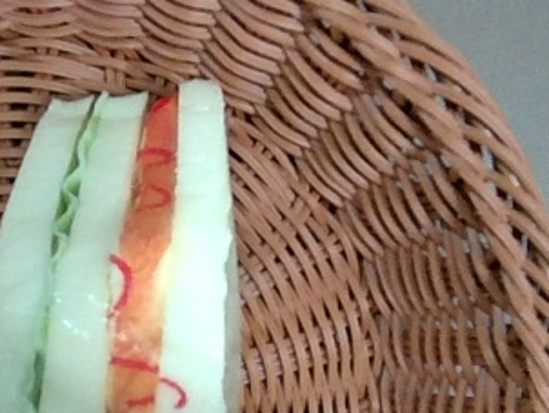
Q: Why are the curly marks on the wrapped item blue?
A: The curly marks are actually red, not blue.
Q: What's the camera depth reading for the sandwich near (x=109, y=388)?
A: 121 mm
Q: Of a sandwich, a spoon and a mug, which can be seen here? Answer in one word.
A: Sandwich
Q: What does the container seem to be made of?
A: It seems to be made of woven wicker or a wicker-like material.
